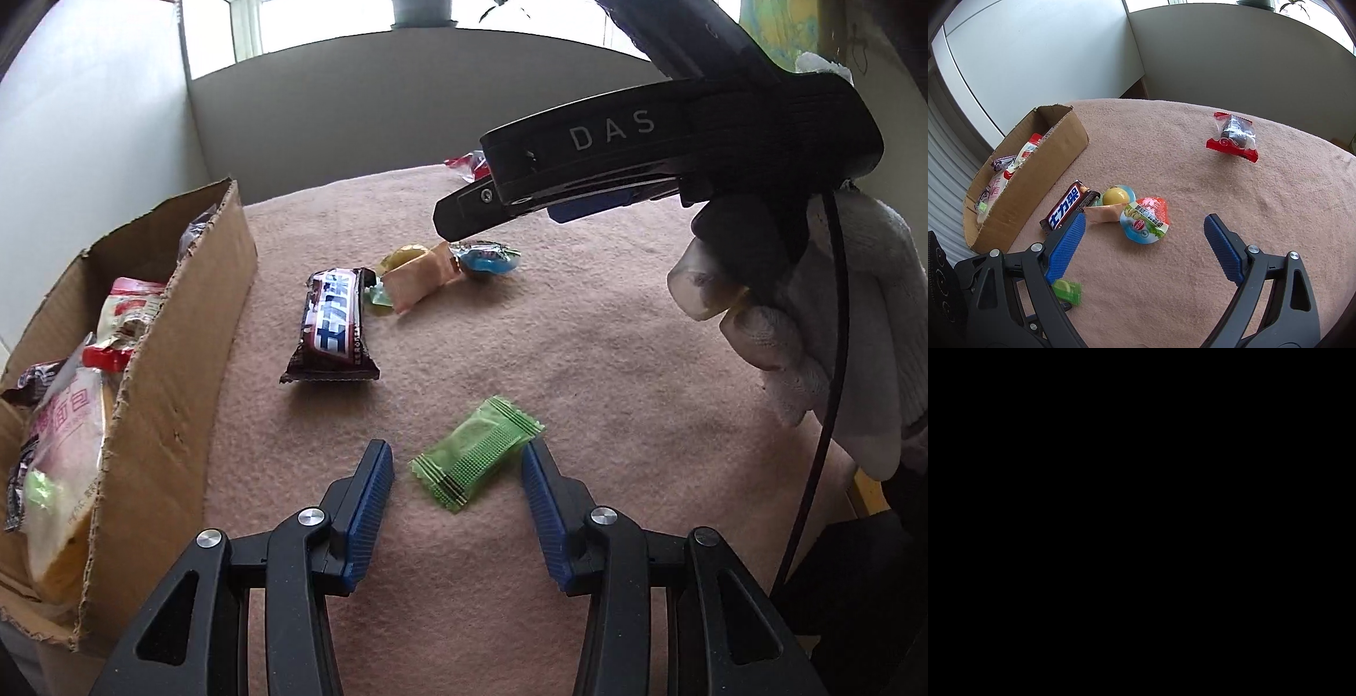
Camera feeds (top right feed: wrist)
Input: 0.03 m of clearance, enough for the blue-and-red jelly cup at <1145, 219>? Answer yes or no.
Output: No.
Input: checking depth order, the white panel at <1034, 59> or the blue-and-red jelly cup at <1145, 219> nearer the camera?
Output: The blue-and-red jelly cup.
